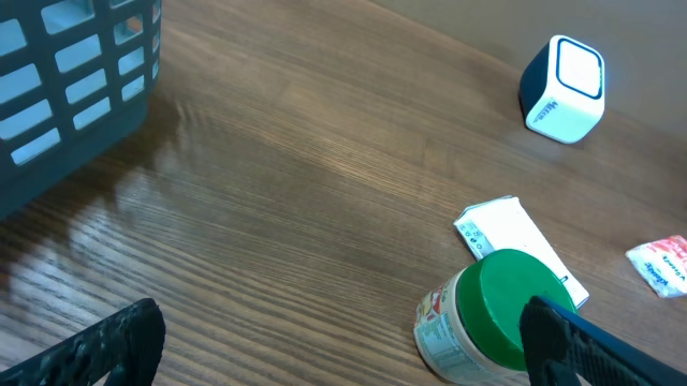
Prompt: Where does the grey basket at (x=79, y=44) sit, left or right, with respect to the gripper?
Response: Left

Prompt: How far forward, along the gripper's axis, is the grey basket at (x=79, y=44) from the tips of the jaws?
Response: Around 120 millimeters

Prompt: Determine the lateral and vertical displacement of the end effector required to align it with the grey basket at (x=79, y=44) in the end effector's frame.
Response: 134 millimeters to the left; 63 millimeters up

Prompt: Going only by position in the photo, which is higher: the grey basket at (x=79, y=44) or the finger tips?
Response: The grey basket at (x=79, y=44)

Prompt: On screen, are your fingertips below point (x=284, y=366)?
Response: No

